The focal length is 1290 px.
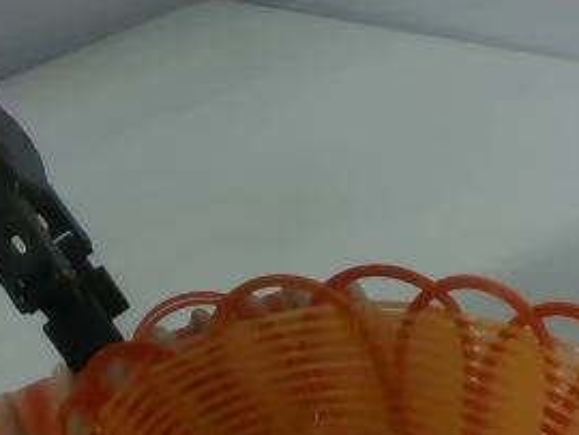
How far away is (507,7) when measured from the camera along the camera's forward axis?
73.0 cm

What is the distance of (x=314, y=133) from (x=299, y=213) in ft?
0.333

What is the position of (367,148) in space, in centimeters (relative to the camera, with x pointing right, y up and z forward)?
(3.9, 3.4, 65.3)

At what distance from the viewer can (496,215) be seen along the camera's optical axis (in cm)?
55.4

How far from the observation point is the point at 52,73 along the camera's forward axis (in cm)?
93.1

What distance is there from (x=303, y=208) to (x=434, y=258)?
0.094 meters

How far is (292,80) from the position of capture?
78.2cm

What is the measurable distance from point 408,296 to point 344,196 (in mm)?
114

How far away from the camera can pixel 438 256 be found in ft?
1.743

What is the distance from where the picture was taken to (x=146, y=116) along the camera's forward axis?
0.789m

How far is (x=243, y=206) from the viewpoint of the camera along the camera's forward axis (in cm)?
62.5

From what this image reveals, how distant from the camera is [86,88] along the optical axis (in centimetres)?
87.4

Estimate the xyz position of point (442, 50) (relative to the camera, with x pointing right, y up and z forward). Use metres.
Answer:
(0.089, 0.097, 0.765)

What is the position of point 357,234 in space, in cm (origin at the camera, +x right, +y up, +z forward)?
(2.9, -0.8, 56.8)

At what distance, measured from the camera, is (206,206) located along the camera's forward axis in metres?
0.636
